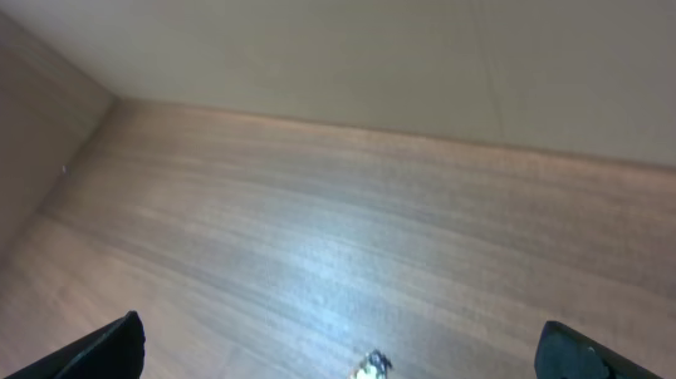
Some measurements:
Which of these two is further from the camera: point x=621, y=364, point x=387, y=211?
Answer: point x=387, y=211
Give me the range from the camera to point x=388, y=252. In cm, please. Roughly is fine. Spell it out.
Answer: forty centimetres
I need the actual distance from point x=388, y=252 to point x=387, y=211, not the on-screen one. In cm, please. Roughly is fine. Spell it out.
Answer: five centimetres
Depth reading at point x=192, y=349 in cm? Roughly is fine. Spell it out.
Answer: forty-six centimetres
